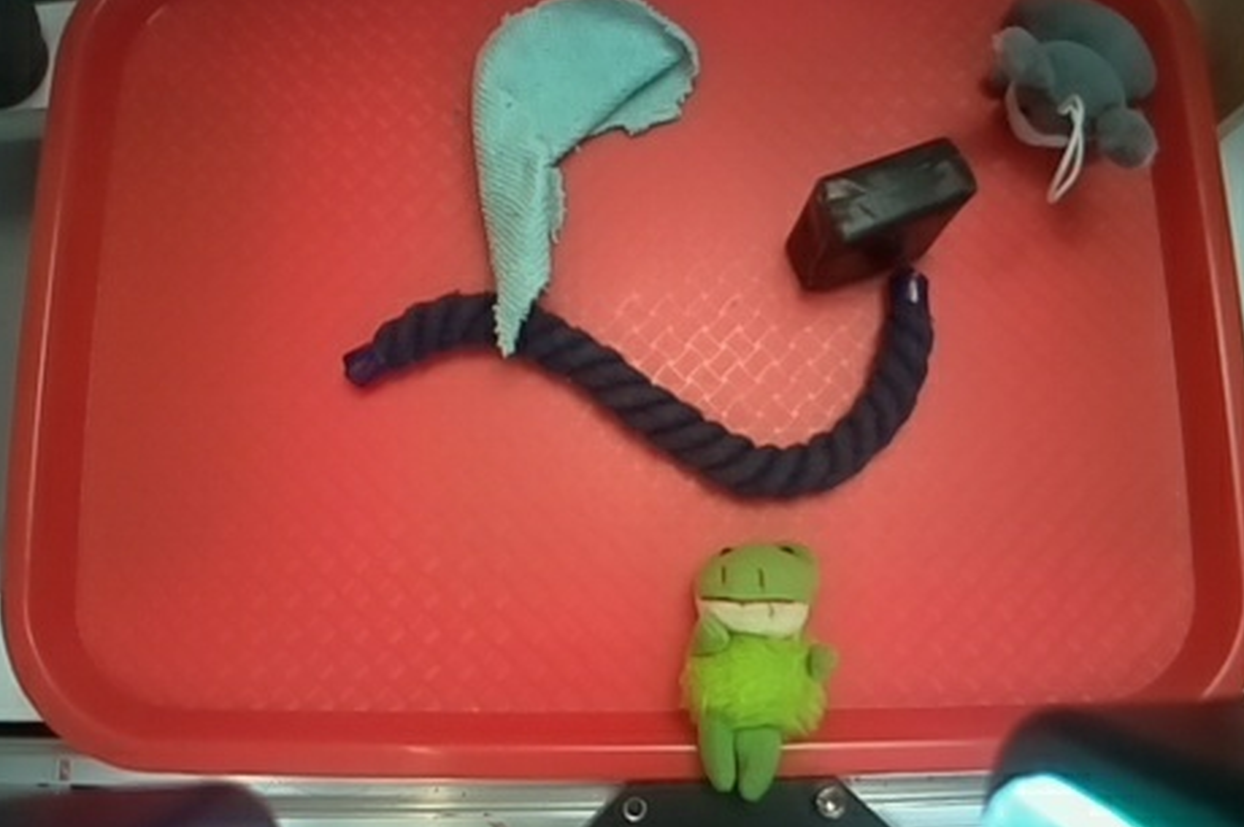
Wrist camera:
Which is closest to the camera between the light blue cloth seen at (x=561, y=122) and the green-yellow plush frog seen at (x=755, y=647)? The green-yellow plush frog
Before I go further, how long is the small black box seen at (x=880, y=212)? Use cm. 6.4 cm
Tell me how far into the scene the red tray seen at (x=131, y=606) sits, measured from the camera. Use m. 0.289 m
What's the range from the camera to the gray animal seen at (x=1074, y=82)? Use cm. 28.0 cm
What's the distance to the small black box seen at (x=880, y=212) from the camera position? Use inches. 10.6 in
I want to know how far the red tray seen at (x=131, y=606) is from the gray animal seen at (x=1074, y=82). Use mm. 353 mm
